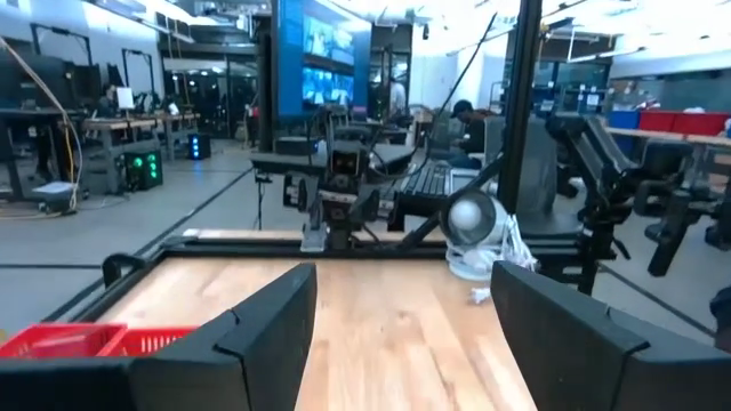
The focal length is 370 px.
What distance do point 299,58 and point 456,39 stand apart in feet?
13.264

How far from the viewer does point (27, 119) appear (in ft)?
10.978

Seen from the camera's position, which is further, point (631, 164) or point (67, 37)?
point (67, 37)

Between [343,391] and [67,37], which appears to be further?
[67,37]

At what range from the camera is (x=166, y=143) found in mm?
4911

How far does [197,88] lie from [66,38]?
142.8 cm

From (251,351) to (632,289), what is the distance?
2932mm

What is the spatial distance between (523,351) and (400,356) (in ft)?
1.431

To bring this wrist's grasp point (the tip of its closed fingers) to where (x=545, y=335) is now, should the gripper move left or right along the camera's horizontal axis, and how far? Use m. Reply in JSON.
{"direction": "right", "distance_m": 0.028}

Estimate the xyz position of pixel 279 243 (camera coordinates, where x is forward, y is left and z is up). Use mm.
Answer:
(819, 198, -76)

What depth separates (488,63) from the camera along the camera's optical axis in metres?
4.587

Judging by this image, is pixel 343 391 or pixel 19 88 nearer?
pixel 343 391

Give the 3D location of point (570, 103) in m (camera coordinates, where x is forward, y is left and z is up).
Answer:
(4.857, -2.671, 1.405)

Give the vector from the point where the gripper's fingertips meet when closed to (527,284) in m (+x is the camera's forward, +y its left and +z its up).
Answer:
(-0.023, -0.027, 0.001)

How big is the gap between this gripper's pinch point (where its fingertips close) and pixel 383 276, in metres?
0.623

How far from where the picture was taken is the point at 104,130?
3.733 meters

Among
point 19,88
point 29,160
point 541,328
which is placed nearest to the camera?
point 541,328

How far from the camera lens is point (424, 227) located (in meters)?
0.797

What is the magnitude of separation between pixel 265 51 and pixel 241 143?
14.657 ft

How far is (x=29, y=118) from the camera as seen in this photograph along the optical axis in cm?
332.8

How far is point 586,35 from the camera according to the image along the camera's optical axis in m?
4.719

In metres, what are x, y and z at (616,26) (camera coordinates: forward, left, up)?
(4.587, -3.105, 2.292)

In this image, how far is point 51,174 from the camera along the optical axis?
3623 mm

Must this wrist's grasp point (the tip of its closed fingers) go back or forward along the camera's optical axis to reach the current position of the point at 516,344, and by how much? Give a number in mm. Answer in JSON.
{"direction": "back", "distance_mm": 18}

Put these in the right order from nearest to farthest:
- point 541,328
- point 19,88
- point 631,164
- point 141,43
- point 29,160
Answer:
point 541,328, point 631,164, point 19,88, point 29,160, point 141,43

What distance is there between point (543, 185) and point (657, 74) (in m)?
3.639

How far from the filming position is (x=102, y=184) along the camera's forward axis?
386.5cm
